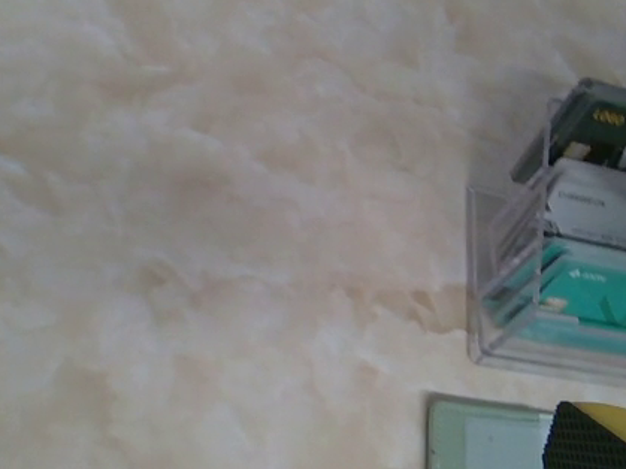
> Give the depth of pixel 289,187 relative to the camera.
Around 0.294 meters.
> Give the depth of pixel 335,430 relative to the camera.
Around 0.267 meters.
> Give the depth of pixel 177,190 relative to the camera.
Around 0.274 meters.
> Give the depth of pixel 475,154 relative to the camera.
Around 0.338 meters.
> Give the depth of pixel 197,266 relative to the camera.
Around 0.267 meters.
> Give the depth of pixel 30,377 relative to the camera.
Around 0.231 meters.
